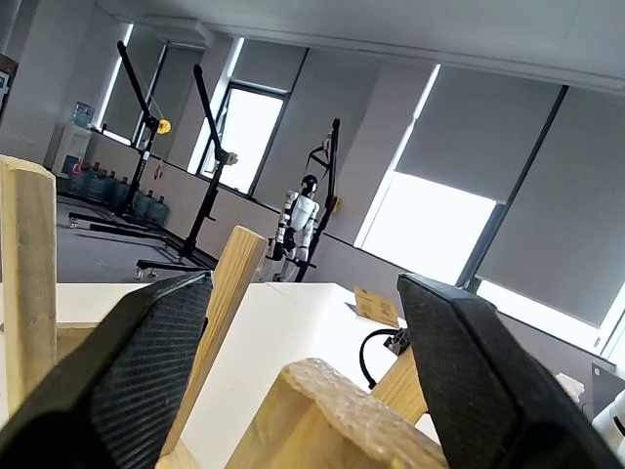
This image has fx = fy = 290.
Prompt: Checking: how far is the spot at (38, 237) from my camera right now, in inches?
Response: 5.5 inches.

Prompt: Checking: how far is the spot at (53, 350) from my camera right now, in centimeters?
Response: 15.3 centimeters.

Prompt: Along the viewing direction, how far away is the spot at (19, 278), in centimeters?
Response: 13.8 centimeters.

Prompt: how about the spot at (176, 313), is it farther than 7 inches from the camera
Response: No.

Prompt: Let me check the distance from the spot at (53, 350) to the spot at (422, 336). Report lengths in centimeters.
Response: 18.1 centimeters.

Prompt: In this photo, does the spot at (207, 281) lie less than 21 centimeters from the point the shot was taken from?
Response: Yes.

